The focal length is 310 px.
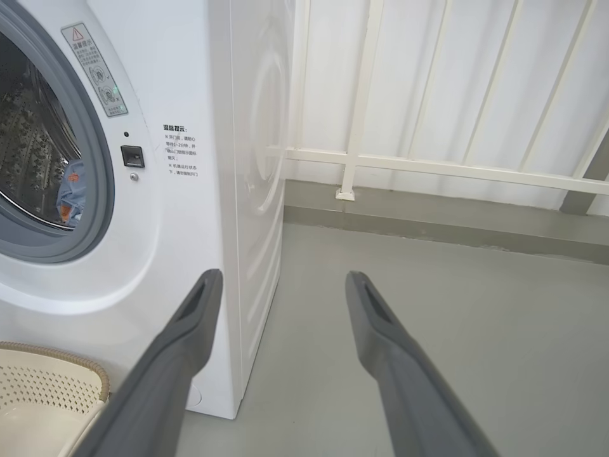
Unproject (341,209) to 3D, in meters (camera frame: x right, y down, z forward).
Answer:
(0.122, -0.065, 1.063)

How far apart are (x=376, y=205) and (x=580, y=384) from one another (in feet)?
2.235

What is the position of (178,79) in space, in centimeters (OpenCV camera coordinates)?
(-10.3, -12.2, 24.4)

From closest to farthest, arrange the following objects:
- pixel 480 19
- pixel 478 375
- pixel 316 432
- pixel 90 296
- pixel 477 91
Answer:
1. pixel 90 296
2. pixel 316 432
3. pixel 478 375
4. pixel 480 19
5. pixel 477 91

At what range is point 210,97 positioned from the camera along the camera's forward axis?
0.826 ft

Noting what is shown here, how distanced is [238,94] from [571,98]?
1148 millimetres

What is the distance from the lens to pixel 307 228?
1084 mm

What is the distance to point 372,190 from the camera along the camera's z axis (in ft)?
3.998

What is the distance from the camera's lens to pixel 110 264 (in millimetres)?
379

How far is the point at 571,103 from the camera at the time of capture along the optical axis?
99.9 cm

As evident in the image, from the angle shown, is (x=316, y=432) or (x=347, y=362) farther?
(x=347, y=362)

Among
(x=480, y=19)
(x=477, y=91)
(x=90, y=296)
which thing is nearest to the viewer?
(x=90, y=296)

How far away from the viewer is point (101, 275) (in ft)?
1.280

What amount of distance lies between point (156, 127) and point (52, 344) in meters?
0.433

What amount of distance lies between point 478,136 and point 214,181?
101.7cm

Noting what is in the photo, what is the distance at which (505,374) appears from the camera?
0.651 m

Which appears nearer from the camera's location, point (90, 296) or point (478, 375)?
point (90, 296)

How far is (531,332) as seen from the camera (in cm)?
75.7

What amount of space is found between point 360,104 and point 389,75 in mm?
137

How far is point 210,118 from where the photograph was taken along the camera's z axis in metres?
0.260

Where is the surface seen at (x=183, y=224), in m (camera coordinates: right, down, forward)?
(-0.126, -0.004, 0.314)

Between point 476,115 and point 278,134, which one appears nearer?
point 278,134

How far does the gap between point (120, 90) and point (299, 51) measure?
79.4cm
